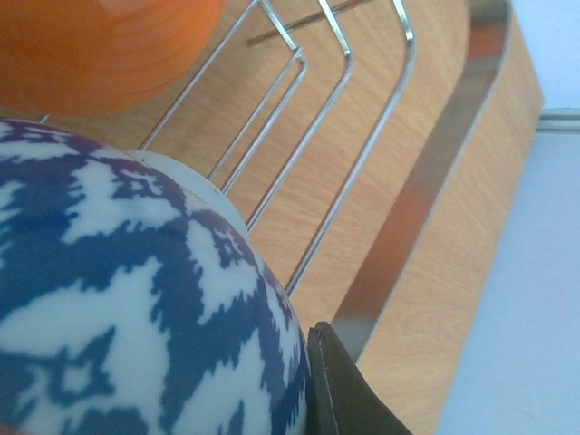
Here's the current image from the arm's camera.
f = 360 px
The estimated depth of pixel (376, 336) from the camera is 334 mm.
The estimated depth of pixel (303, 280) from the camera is 249 mm.
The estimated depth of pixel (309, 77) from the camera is 216 mm.
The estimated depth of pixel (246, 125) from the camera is 182 mm.
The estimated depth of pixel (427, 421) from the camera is 476 mm.
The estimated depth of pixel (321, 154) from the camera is 237 mm.
